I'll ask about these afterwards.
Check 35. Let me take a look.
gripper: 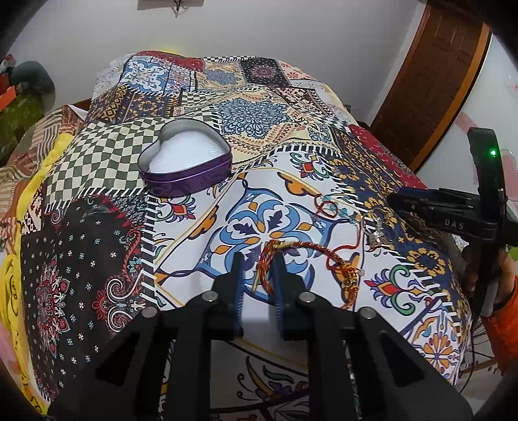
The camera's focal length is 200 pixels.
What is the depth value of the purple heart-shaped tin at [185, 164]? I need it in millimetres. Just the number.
189
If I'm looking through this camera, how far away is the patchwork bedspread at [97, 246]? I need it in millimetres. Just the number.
130
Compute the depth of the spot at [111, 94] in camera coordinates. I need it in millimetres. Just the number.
298
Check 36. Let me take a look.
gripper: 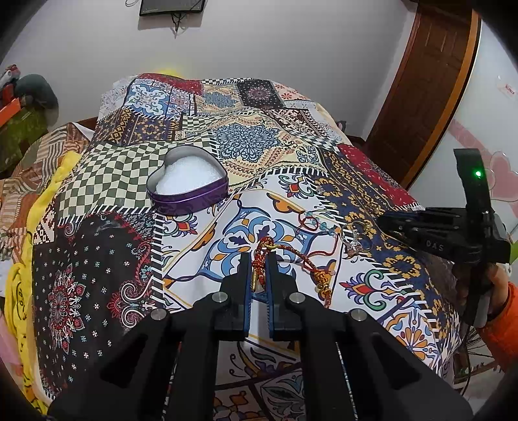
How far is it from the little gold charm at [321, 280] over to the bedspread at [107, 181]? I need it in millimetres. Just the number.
292
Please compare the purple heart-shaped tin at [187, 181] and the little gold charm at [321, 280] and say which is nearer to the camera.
little gold charm
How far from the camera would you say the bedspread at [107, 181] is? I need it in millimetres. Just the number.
221
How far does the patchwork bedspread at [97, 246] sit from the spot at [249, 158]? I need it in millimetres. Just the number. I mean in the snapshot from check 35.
192
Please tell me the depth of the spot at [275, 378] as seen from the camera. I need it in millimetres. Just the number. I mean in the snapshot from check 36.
84
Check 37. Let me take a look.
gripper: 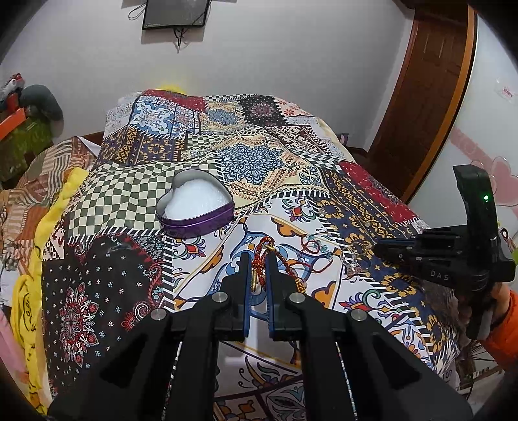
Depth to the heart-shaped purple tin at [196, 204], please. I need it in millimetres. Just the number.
248
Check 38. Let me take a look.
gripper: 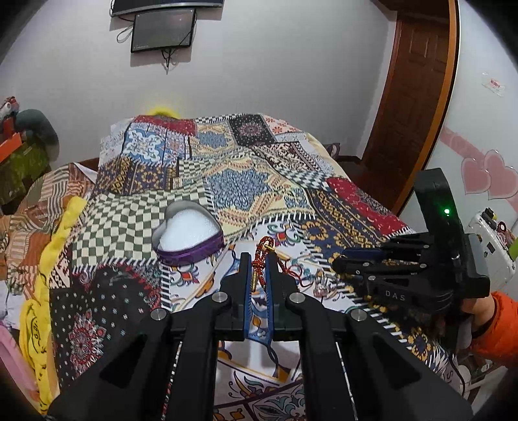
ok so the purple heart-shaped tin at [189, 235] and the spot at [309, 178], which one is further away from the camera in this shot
spot at [309, 178]
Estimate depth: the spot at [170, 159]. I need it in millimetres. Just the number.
498
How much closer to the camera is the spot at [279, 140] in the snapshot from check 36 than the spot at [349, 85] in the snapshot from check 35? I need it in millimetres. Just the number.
1155
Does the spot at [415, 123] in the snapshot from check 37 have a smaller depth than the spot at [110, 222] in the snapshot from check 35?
No
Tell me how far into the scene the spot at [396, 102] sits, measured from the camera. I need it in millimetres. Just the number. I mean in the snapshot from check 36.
1437
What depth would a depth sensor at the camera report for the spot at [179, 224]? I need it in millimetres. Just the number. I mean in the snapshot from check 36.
216
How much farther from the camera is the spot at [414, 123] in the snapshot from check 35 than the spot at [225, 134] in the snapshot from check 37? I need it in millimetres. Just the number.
762
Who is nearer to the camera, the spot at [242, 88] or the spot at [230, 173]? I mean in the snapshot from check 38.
spot at [230, 173]
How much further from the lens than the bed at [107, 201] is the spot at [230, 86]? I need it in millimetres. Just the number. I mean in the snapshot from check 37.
980
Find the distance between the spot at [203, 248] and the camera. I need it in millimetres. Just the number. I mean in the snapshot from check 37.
229
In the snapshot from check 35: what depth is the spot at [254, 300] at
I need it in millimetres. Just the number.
105
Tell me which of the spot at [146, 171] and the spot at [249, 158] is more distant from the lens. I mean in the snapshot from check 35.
spot at [249, 158]
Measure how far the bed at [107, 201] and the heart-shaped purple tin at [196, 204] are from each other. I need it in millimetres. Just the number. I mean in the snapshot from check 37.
147
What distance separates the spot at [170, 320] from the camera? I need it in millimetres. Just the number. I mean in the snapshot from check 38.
64
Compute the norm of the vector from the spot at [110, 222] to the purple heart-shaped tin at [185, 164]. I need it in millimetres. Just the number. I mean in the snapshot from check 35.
98
